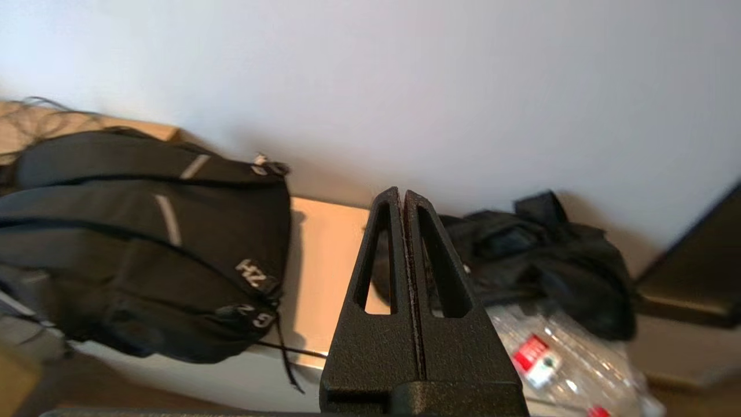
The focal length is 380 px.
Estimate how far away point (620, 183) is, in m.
0.653
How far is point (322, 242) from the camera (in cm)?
74.9
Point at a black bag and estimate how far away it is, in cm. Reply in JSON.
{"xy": [145, 222], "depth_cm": 46.5}
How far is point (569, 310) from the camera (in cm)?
60.1
